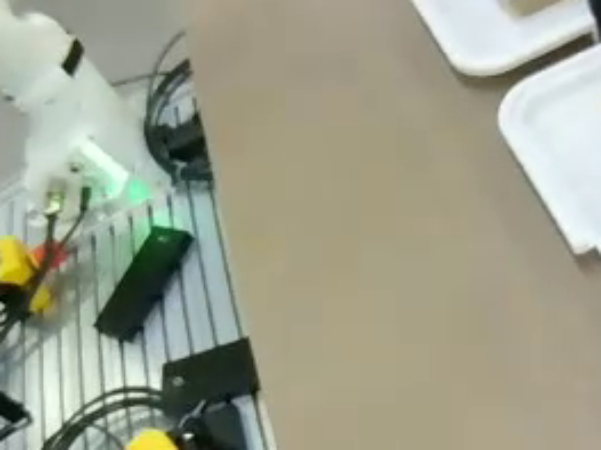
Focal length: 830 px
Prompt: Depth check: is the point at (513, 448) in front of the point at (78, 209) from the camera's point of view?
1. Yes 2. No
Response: 1

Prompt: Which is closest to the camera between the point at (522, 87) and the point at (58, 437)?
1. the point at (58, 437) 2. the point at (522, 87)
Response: 2

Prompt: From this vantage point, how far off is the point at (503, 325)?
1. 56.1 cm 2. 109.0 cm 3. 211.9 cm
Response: 1

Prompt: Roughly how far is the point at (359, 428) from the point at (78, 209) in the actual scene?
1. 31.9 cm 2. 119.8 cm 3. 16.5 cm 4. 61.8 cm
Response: 4

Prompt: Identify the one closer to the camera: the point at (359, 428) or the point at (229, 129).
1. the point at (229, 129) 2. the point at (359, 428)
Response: 2

